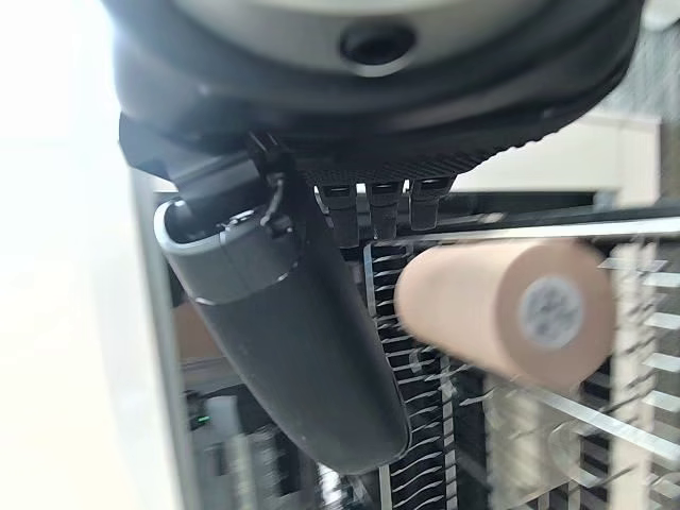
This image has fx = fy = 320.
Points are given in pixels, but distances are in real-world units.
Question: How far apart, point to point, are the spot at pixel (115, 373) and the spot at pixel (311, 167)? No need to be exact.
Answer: Roughly 247 mm.

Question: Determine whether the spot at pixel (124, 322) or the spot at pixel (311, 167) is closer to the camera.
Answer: The spot at pixel (311, 167).

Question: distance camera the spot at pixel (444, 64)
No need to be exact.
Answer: It's about 45 mm away.

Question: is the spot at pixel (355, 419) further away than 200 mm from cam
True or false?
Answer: False.

